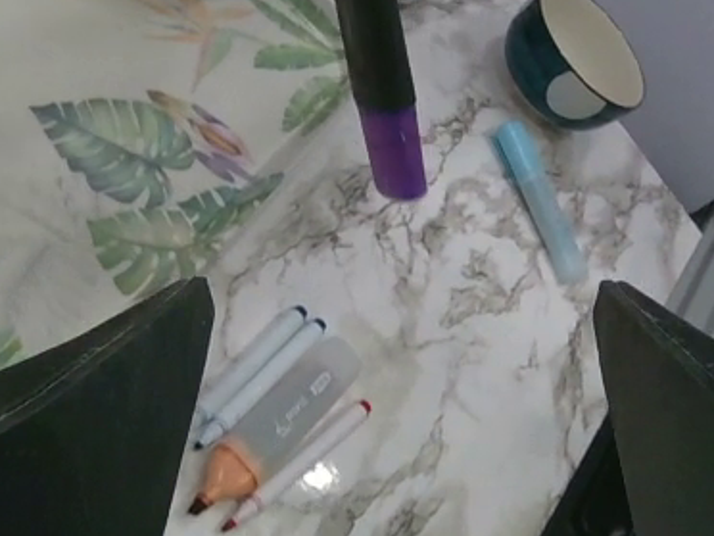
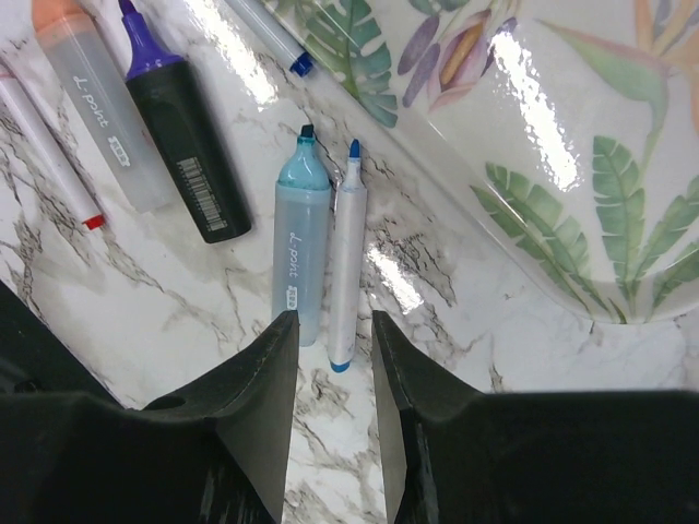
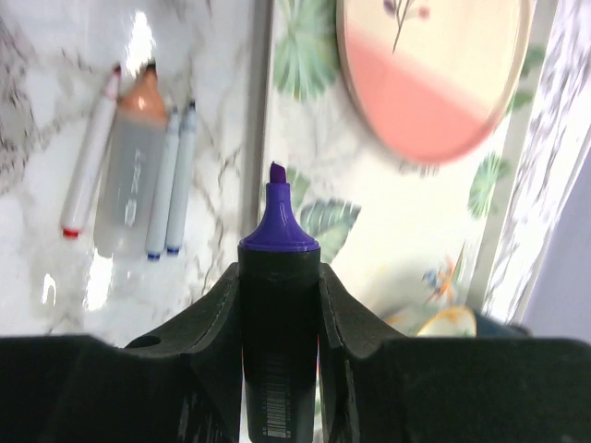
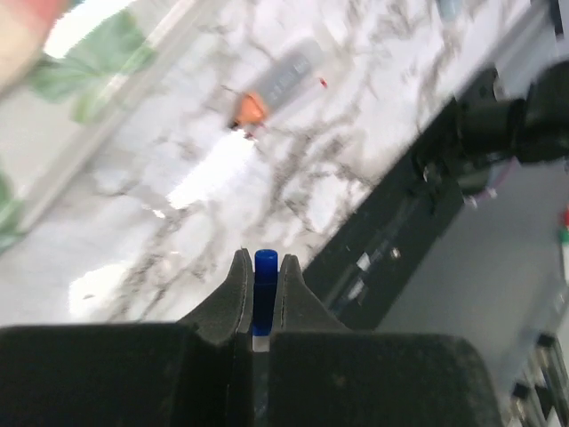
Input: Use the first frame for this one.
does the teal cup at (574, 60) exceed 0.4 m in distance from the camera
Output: Yes.
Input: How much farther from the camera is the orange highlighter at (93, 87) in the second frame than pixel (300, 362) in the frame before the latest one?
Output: 0.052 m.
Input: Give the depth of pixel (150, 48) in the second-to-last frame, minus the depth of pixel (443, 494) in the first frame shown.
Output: -0.188 m.
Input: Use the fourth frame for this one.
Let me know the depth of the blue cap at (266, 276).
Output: 0.114 m.
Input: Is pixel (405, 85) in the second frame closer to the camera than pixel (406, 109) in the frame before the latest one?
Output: Yes.
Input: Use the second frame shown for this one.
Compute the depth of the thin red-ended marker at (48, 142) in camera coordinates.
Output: 0.193 m.
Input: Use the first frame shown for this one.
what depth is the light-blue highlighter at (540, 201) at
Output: 0.495 m.
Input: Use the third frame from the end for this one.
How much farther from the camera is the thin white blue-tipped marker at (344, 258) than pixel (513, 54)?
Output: 0.044 m.
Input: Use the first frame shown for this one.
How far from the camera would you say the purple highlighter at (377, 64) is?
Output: 0.216 m.
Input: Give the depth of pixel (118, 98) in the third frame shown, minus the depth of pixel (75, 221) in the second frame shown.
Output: -0.038 m.
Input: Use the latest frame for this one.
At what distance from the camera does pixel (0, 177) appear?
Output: 0.180 m.
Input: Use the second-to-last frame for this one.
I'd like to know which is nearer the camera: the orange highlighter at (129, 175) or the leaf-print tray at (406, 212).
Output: The orange highlighter.
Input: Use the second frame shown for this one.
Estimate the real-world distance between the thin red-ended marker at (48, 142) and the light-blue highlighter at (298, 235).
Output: 0.123 m.
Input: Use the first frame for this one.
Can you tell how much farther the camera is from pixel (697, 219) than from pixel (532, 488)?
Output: 0.273 m.
